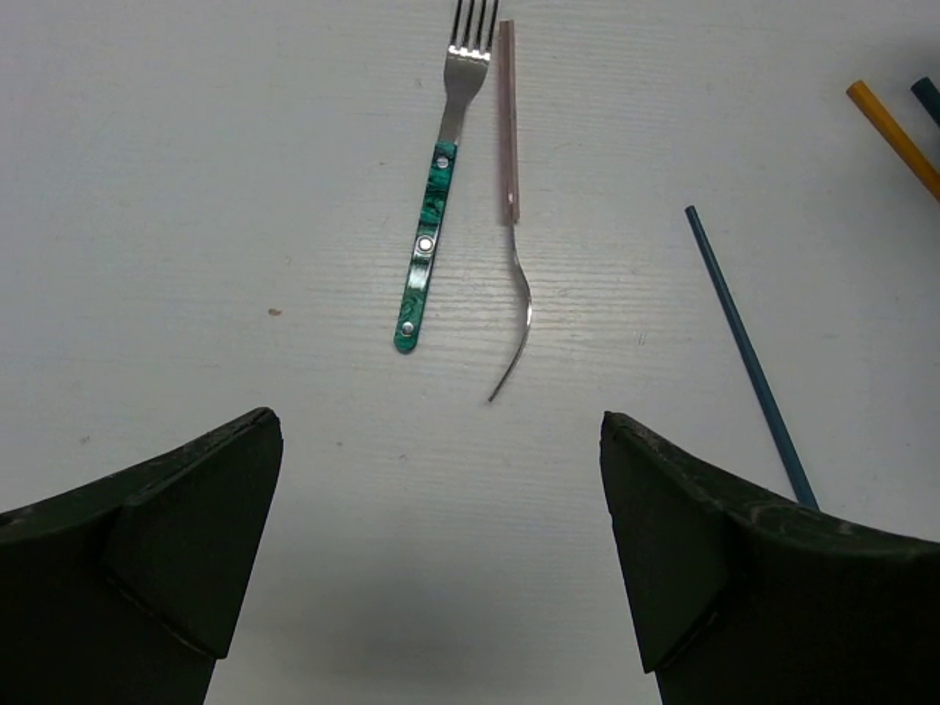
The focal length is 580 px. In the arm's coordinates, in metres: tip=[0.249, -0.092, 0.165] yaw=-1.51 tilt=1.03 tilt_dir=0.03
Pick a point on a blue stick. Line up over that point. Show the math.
Blue stick: at (779, 429)
Going straight down, the gripper lands at: (437, 431)
Error right in the image ≈ 0.181 m
Error up in the image ≈ 0.001 m
Image right, in the arm's axes = (cos(yaw), sin(yaw)) = (cos(-1.51), sin(-1.51)) = (0.061, -0.998)
Image up, in the arm's axes = (-sin(yaw), cos(yaw)) = (0.998, 0.061)
Move = error right × image right + error up × image up = 0.181 × (0.061, -0.998) + 0.001 × (0.998, 0.061) = (0.012, -0.181) m
Goal = tip + move = (0.249, -0.092) + (0.012, -0.181) = (0.261, -0.273) m
Length of the move = √(0.012² + (-0.181)²) = 0.181 m
Lined up before the move (within 0.02 m)? 0.181 ≥ 0.02, so no
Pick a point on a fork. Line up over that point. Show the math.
Fork: at (467, 55)
Going straight down, the gripper lands at: (437, 431)
Error right in the image ≈ 0.015 m
Error up in the image ≈ 0.211 m
Image right, in the arm's axes = (cos(yaw), sin(yaw)) = (cos(-1.51), sin(-1.51)) = (0.061, -0.998)
Image up, in the arm's axes = (-sin(yaw), cos(yaw)) = (0.998, 0.061)
Move = error right × image right + error up × image up = 0.015 × (0.061, -0.998) + 0.211 × (0.998, 0.061) = (0.211, -0.002) m
Goal = tip + move = (0.249, -0.092) + (0.211, -0.002) = (0.460, -0.094) m
Length of the move = √(0.211² + (-0.002)²) = 0.211 m
Lined up before the move (within 0.02 m)? 0.211 ≥ 0.02, so no
